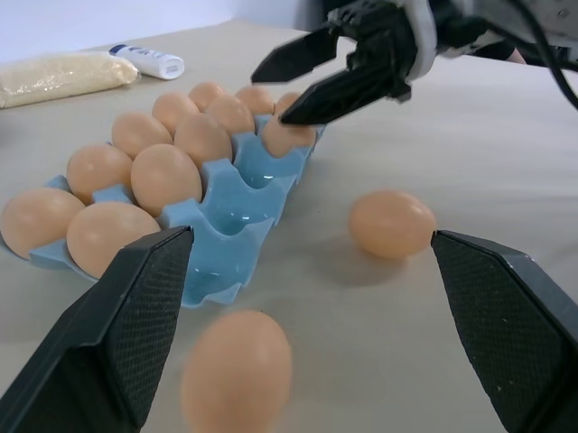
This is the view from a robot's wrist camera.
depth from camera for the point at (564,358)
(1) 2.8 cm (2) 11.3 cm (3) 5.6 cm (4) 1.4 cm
3
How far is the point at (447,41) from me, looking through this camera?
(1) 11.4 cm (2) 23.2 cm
2
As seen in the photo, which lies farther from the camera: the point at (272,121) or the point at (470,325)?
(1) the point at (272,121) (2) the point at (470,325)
1
